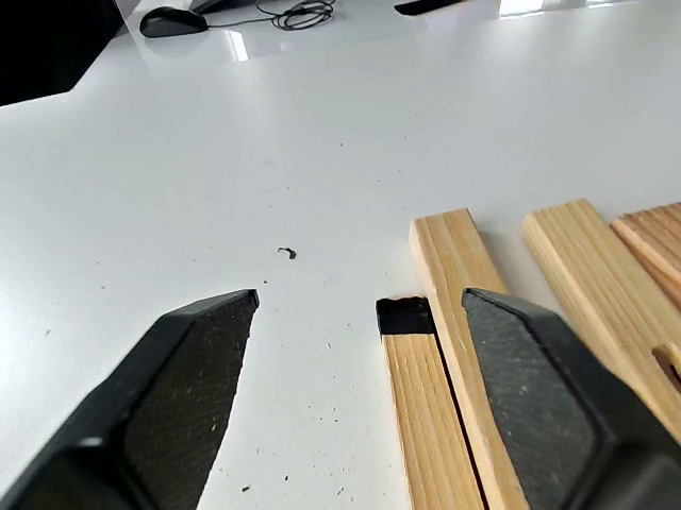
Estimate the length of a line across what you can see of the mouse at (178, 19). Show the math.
True span ≈ 9.7 cm
Edge pixels: (141, 24), (203, 17)
Span in the image = √((203 − 141)² + (24 − 17)²) = 62 px
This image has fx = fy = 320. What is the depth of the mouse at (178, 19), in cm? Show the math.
Distance from the camera = focal length × true span ÷ span in the image = 320 × 9.7 ÷ 62 = 50.1 cm
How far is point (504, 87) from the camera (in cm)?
32.0
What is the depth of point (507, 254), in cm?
19.2
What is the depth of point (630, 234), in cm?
17.1
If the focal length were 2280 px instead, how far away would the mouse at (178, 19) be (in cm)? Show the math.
Distance from the camera = focal length × true span ÷ span in the image = 2280 × 9.7 ÷ 62 = 356.7 cm
